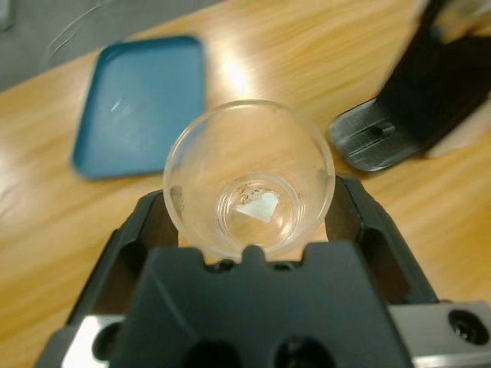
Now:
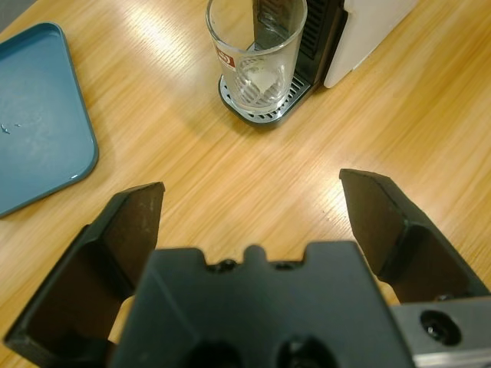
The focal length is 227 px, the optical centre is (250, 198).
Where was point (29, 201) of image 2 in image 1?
[128, 173]
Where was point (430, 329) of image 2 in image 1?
on the gripper
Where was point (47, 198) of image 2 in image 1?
[143, 176]
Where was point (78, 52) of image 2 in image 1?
[209, 67]
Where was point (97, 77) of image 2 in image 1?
[218, 91]
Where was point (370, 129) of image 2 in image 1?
[466, 207]
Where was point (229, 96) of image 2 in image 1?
[337, 137]
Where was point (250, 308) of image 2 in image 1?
on the gripper
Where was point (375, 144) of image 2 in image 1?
[469, 223]
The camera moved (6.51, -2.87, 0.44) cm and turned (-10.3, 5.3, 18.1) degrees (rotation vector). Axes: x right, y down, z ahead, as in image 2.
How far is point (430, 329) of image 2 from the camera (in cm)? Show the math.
Match in image 1: it moves with the camera, so can't triangulate
Depth by eye ≈ 4.9 cm
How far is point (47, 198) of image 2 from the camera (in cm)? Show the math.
Match in image 1: (143, 176)
Lens distortion: small
Corrected for the turn = (143, 176) rotated by (10.3, -5.3, -18.1) degrees = (105, 173)
Disparity in x = 105 − 47 = 58 px
Pixels from centre = 105 − 250 = -145 px
Depth = (focal length × move right − pixels from centre × move ahead) / disparity = (227 × 6.51 − (-145) × 0.44) / 58 = (1477.77 − (-63.8)) / 58 = 1541.57 / 58 = 26.6 cm
